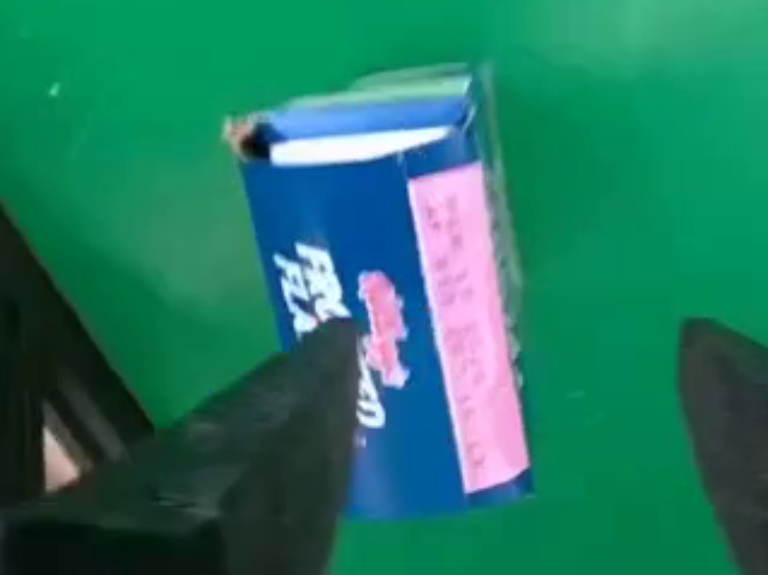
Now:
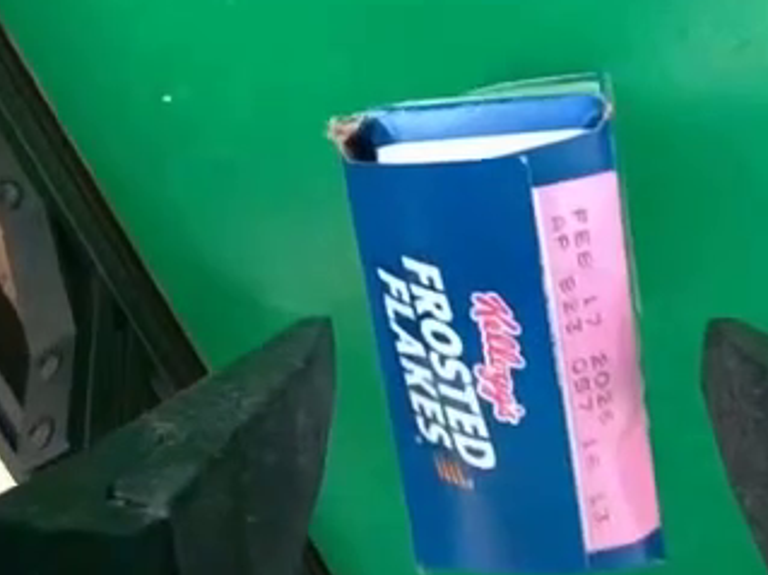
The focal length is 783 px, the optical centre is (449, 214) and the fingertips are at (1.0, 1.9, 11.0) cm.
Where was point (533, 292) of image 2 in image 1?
[412, 272]
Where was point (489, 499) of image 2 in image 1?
[380, 453]
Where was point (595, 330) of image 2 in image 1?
[467, 302]
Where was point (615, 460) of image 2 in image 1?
[487, 412]
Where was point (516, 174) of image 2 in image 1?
[394, 170]
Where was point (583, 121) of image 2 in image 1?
[453, 119]
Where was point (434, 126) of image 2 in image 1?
[321, 126]
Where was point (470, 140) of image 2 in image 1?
[354, 137]
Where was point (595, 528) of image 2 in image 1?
[473, 471]
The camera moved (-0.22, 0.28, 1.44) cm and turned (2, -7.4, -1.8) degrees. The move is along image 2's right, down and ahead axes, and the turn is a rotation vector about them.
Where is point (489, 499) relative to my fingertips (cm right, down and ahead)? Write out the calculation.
Match in image 1: (380, 453)
Lens distortion: small, but the point shifts too little to triangulate reliably
Depth ≈ 11.7 cm
Right of the camera = (x - centre x) * depth / focal length = (489 - 449) * 11.7 / 783 = 0.6 cm
Down from the camera = (y - centre y) * depth / focal length = (499 - 214) * 11.7 / 783 = 4.3 cm
From the fingertips = (right, down, depth) - fingertips = (0.6, 4.3, 11.7) - (1.0, 1.9, 11.0) = (-0.4, 2.4, 0.7) cm
Between the fingers? no
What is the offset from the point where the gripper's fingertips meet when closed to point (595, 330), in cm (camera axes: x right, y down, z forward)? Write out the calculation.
Match in image 1: (467, 302)
Lens distortion: small
Corrected for the turn = (467, 302) rotated by (-2, 7.4, 1.8) degrees = (566, 333)
Parallax in x = 566 - 595 = -29 px
Pixels from centre = 566 - 449 = 117 px
Depth = (focal length * move right - pixels from centre * move ahead) / parallax = (783 * (-0.22) - 117 * 1.44) / (-29) = (-172.26 - 168.48) / (-29) = -340.74 / (-29) = 11.7 cm
Right of the camera = (x - centre x) * depth / focal length = (595 - 449) * 11.7 / 783 = 2.2 cm
Down from the camera = (y - centre y) * depth / focal length = (330 - 214) * 11.7 / 783 = 1.7 cm
From the fingertips = (right, down, depth) - fingertips = (2.2, 1.7, 11.7) - (1.0, 1.9, 11.0) = (1.2, -0.2, 0.7) cm
Between the fingers? maybe
